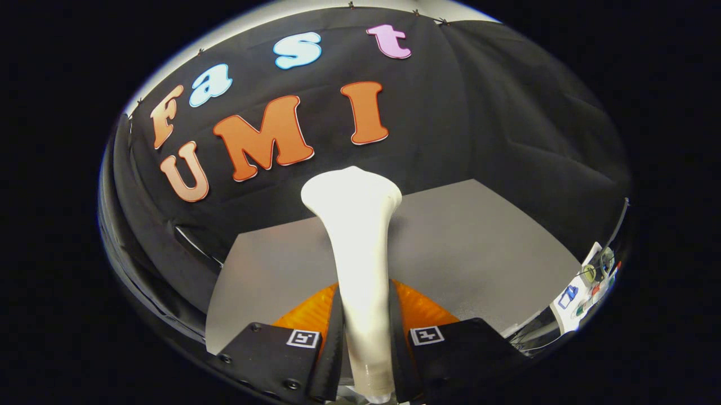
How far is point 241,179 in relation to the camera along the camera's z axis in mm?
674

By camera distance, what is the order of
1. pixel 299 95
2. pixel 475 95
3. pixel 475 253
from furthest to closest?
pixel 475 95 > pixel 299 95 > pixel 475 253

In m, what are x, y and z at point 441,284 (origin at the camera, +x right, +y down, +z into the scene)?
(0.094, 0.106, 0.198)

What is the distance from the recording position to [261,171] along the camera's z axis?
69.6cm

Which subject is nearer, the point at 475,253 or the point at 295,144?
the point at 475,253

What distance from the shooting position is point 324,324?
82mm

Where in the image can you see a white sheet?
(586, 287)

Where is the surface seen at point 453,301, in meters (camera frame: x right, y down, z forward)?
(0.101, 0.123, 0.172)

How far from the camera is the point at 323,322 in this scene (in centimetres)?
8.4

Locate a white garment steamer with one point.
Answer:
(357, 247)

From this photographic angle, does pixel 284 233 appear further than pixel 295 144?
No

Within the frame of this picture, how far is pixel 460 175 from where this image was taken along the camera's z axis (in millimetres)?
1046

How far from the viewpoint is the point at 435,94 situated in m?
0.737

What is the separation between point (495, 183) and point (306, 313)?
44.68 inches

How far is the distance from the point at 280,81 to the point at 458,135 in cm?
97.2

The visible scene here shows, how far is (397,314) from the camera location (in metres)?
0.091

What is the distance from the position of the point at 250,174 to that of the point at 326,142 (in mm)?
376

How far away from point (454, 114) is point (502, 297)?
3.426 feet

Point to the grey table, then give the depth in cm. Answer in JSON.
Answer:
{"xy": [467, 242], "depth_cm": 24.6}

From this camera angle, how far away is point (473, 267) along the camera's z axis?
0.205 meters
